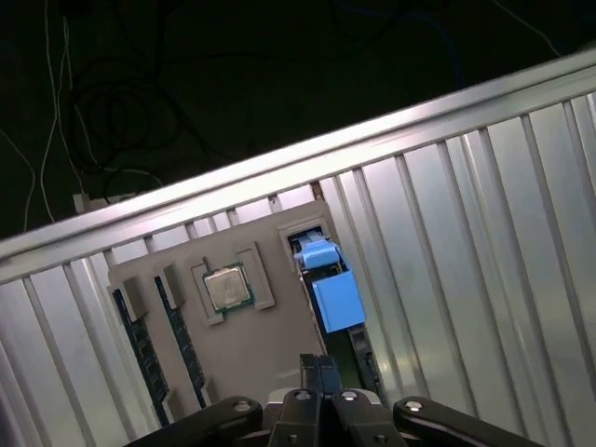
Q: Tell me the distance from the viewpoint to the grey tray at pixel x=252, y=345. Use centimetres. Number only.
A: 33.5
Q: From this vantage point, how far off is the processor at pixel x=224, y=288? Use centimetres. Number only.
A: 31.8
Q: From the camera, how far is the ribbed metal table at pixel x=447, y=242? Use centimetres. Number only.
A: 33.9
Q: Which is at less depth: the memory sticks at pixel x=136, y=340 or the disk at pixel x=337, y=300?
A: disk
